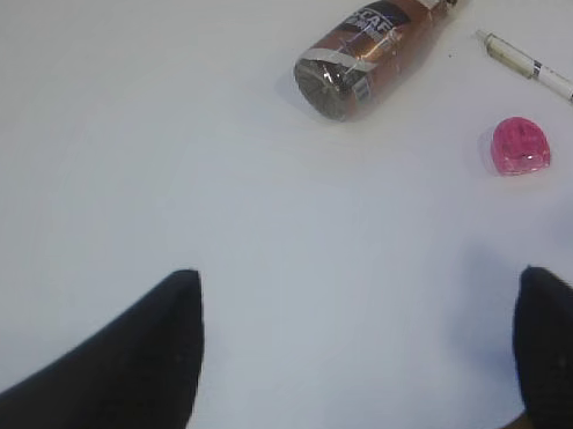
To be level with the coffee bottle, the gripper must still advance 31.6 cm.
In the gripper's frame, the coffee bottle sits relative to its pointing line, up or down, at 0.3 cm up.
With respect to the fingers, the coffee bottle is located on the right.
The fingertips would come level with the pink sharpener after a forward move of 28.2 cm.
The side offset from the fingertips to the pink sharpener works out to 11.9 cm to the right.
